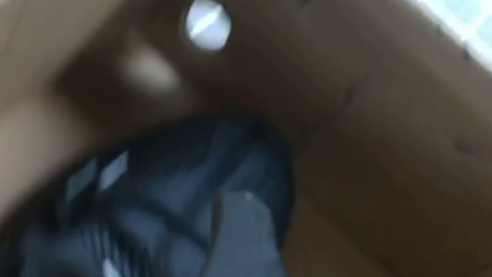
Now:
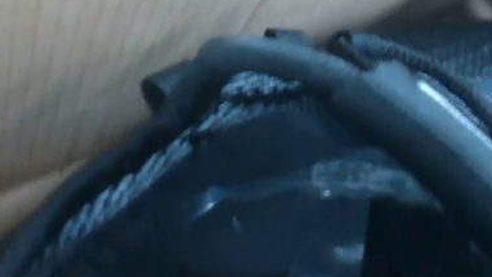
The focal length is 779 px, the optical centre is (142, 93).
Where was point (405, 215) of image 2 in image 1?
on the gripper
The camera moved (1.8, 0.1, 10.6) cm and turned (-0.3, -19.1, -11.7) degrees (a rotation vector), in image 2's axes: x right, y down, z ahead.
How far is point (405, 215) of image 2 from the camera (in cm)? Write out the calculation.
Same point in image 1: it moves with the camera, so can't triangulate
Depth by eye ≈ 10.3 cm
